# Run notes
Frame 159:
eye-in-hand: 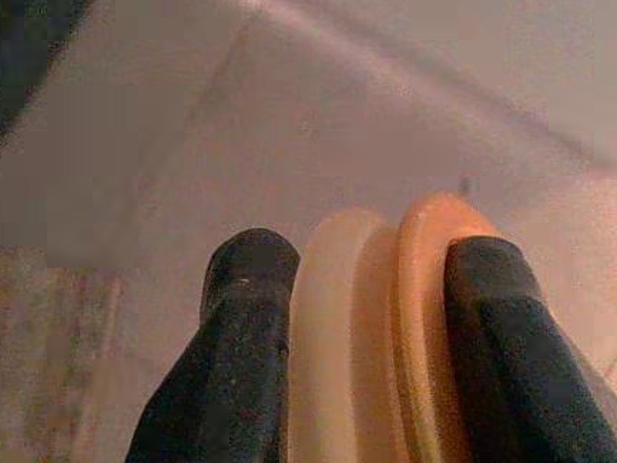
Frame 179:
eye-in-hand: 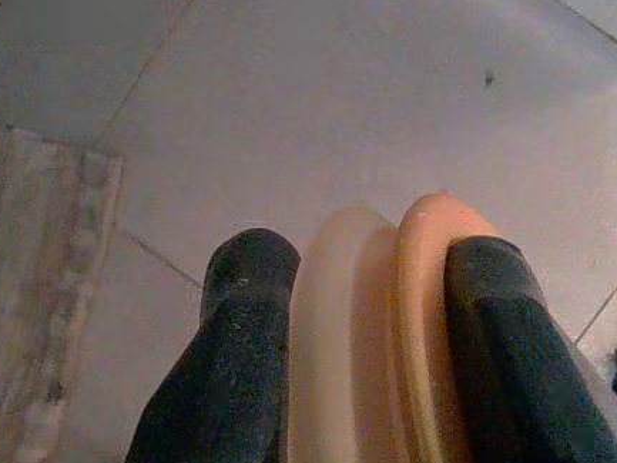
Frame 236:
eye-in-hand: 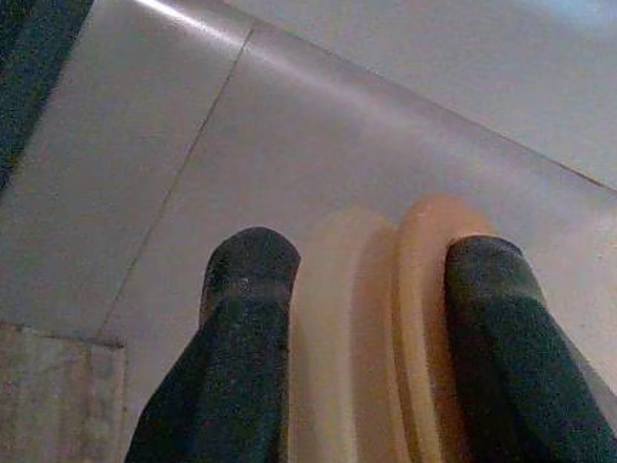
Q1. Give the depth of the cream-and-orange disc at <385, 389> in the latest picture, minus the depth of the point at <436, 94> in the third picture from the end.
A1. -64 centimeters

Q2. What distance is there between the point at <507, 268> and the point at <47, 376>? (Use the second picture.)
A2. 70 centimeters

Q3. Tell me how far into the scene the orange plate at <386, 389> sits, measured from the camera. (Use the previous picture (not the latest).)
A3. 7 centimeters

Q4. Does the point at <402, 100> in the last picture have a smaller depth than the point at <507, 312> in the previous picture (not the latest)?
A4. Nope

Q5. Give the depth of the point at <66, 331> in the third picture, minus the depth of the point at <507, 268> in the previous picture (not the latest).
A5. 64 centimeters

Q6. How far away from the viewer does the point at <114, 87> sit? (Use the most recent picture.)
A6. 73 centimeters

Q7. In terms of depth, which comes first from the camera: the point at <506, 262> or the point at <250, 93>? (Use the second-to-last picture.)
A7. The point at <506, 262>

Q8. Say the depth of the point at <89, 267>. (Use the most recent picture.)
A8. 72 centimeters

